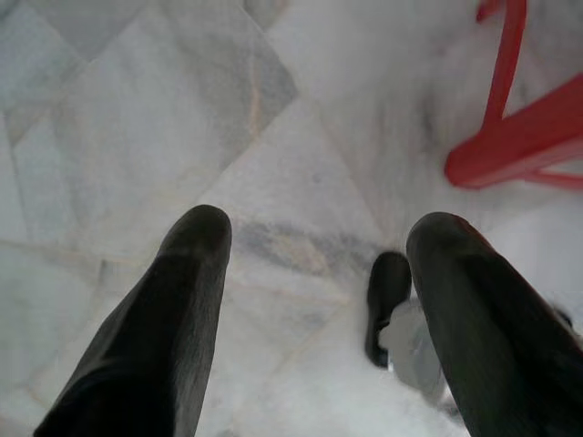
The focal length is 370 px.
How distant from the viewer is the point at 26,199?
0.695 meters

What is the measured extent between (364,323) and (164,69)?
58.6cm

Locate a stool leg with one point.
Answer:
[510,137]

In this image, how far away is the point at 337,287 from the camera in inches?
25.25

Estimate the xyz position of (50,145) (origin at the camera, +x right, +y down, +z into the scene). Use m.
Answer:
(-0.462, -0.137, 0.693)

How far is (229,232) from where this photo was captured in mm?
106

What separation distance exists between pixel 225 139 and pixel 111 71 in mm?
257

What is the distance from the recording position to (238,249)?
25.79 inches

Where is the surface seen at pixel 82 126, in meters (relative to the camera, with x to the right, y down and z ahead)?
(-0.397, -0.172, 0.687)

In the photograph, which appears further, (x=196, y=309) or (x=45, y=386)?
(x=45, y=386)

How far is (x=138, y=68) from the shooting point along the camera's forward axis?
2.228 feet

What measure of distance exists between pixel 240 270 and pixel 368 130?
335mm

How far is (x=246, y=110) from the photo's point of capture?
66.0 centimetres

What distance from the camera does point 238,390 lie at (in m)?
0.651

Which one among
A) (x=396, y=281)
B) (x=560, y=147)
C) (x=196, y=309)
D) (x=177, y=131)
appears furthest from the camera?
(x=177, y=131)

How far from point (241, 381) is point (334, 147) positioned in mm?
446

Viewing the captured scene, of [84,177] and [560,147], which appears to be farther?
[84,177]

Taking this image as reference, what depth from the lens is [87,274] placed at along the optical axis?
679 millimetres
